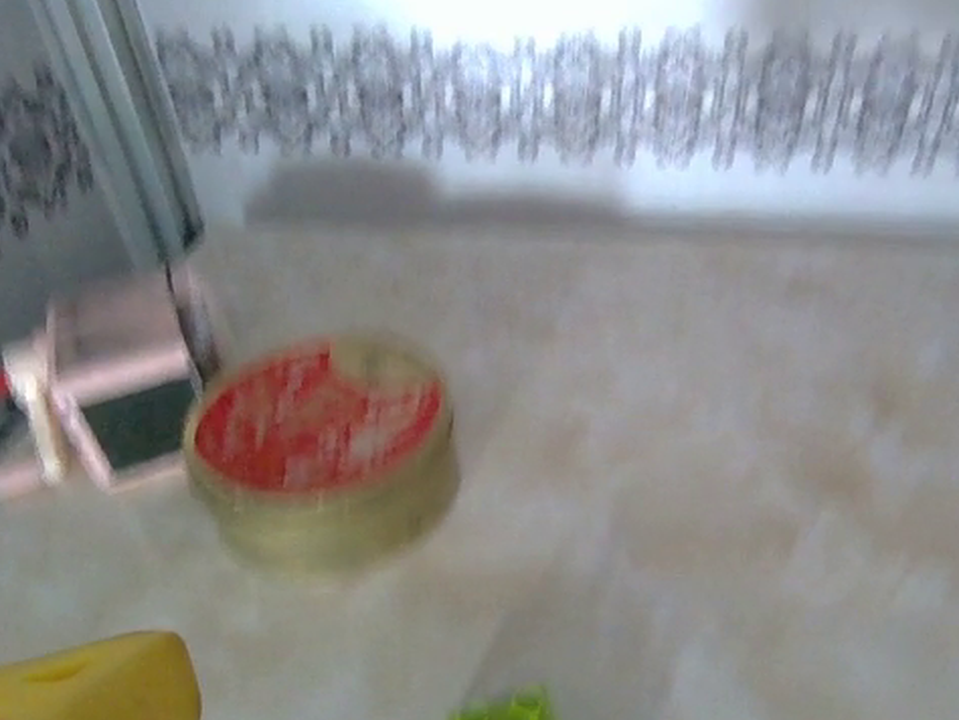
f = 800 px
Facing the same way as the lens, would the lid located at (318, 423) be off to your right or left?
left
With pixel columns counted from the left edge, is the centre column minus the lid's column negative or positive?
positive
